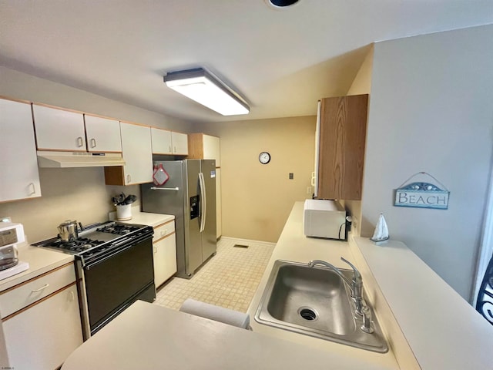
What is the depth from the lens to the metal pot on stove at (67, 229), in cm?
187.9
